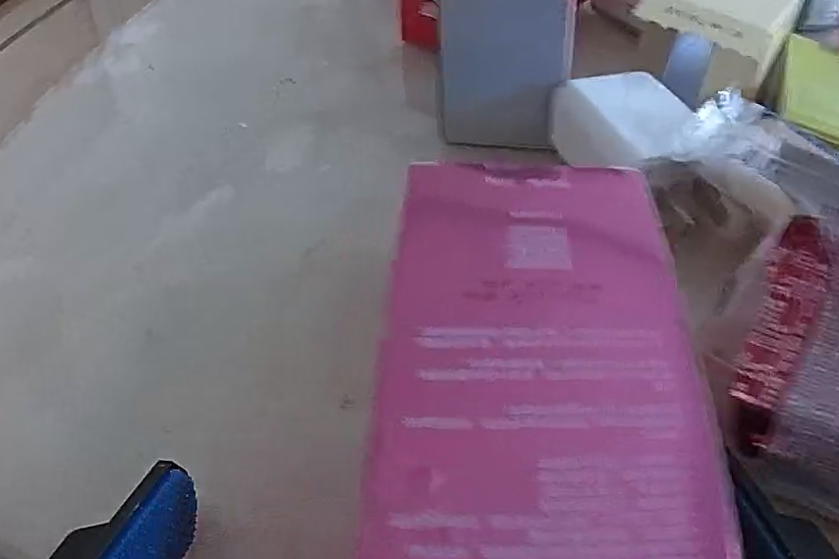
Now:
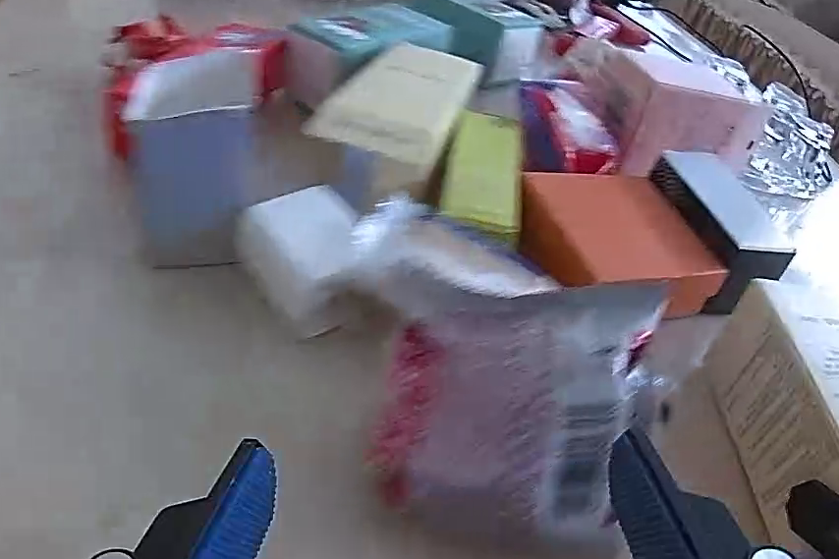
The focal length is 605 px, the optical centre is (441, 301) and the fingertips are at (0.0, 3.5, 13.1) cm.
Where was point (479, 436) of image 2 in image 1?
out of view
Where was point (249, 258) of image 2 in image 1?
[565, 140]
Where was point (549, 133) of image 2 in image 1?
out of view
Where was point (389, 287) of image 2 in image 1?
[742, 178]
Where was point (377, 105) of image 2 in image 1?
[708, 1]
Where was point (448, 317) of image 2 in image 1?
[838, 217]
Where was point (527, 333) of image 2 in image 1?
out of view
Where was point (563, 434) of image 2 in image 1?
out of view
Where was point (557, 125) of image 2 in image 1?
out of view
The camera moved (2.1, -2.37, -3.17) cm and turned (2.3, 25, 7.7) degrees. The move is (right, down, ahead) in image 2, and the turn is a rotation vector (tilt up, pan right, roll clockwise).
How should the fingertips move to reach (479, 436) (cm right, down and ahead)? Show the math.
In image 1: out of view, so can't triangulate
Depth by eye ≈ 14.0 cm
Right of the camera = (x − centre x) × depth / focal length = (479 − 441) × 14.0 / 605 = 0.9 cm
Down from the camera = (y − centre y) × depth / focal length = (436 − 301) × 14.0 / 605 = 3.1 cm
From the fingertips = (right, down, depth) − fingertips = (0.9, 3.1, 14.0) − (0.0, 3.5, 13.1) = (0.9, -0.4, 0.9) cm
Between the fingers? maybe
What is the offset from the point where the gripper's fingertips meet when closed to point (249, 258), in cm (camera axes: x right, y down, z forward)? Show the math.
In image 1: (565, 140)
Lens distortion: small
Corrected for the turn = (565, 140) rotated by (-2.3, -25, -7.7) degrees = (276, 167)
Shift in y = 167 − 258 = -91 px
Pixels from centre = 167 − 301 = -134 px
Depth = (focal length × move down − pixels from centre × move ahead) / shift = (605 × (-2.37) − (-134) × (-3.17)) / (-91) = (-1433.85 − 424.78) / (-91) = -1858.63 / (-91) = 20.4 cm
Right of the camera ≈ -6.7 cm
Down from the camera ≈ -1.5 cm
From the fingertips = (right, down, depth) − fingertips = (-6.7, -1.5, 20.4) − (0.0, 3.5, 13.1) = (-6.7, -5.0, 7.3) cm
Between the fingers? no
